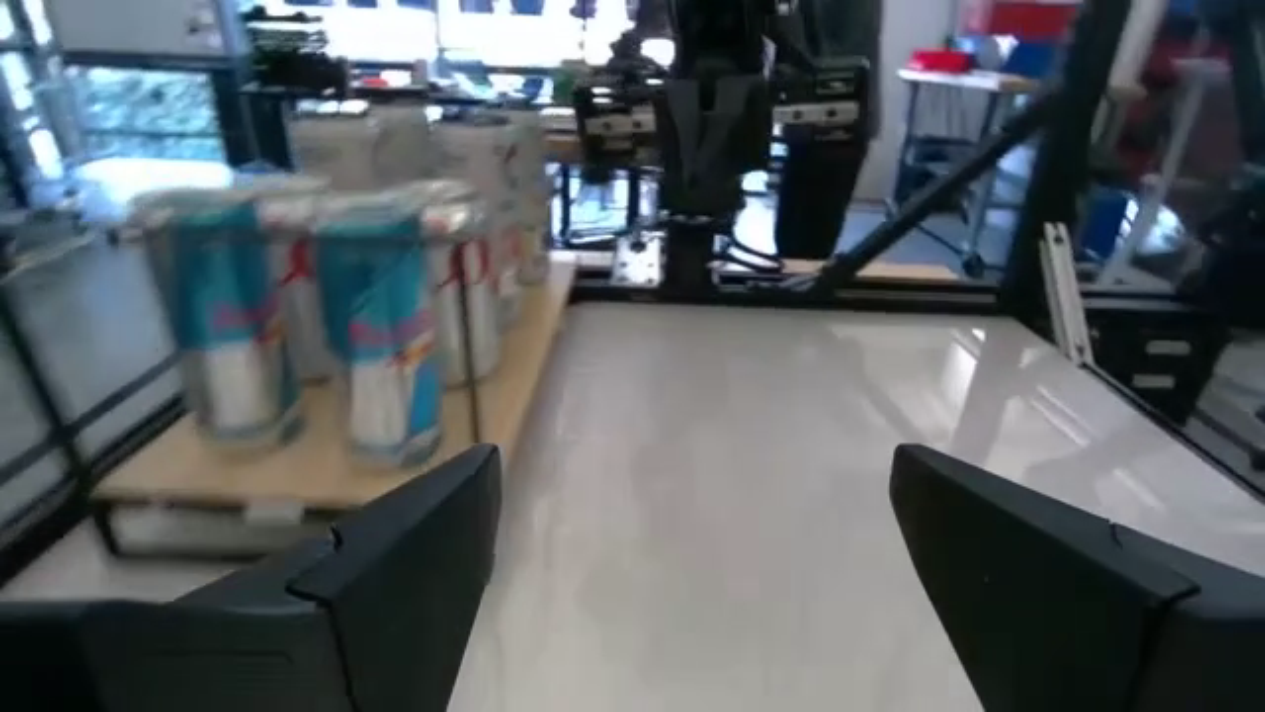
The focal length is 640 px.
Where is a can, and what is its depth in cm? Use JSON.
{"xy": [370, 254], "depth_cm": 29.0}
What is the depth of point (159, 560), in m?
0.338
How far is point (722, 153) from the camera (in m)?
0.393
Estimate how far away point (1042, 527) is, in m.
0.074
